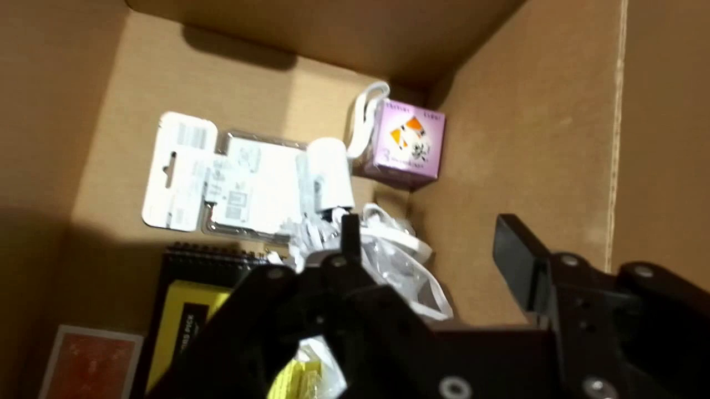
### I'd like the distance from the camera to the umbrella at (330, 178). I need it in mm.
322

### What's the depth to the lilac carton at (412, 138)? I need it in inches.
14

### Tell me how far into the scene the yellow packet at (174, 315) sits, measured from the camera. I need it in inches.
14

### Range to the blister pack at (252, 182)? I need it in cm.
38

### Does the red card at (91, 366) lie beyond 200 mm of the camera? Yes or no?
yes

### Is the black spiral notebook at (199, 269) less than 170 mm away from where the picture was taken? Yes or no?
no

